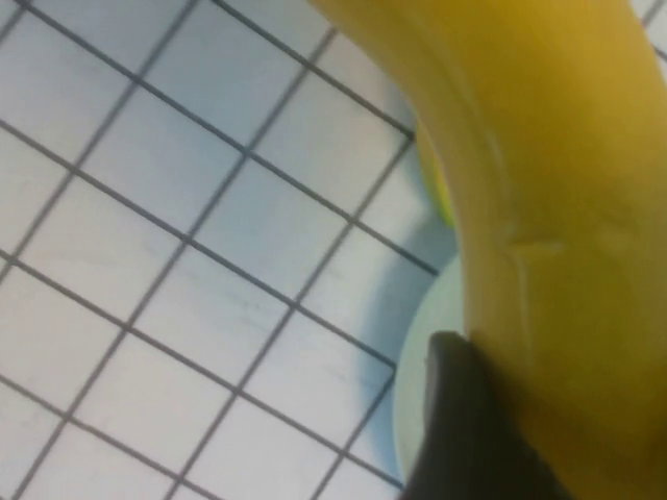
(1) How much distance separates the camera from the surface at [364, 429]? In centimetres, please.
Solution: 25.6 cm.
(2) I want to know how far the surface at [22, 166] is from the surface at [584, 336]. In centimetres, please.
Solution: roughly 23.1 cm
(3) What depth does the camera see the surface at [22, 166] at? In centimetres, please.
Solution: It's 24.7 cm away.
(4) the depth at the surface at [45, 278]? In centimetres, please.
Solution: Estimated at 24.8 cm.
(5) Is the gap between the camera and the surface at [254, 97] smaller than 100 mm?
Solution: no
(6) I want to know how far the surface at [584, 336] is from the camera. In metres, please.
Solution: Around 0.080 m.
